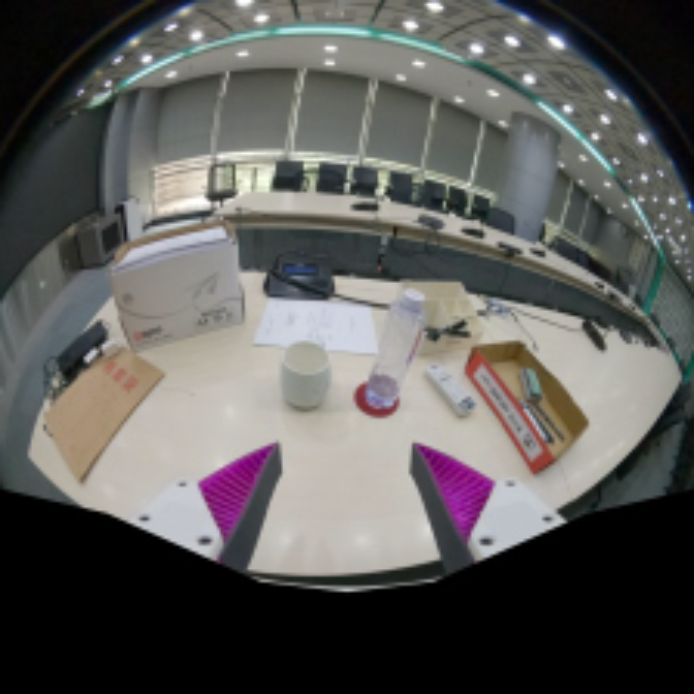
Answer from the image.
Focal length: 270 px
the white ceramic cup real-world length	4.6in
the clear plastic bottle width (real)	2.2in
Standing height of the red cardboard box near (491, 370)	2.8in
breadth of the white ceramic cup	3.0in
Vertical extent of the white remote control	1.0in
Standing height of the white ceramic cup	3.9in
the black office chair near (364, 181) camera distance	168.4in
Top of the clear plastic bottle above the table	9.2in
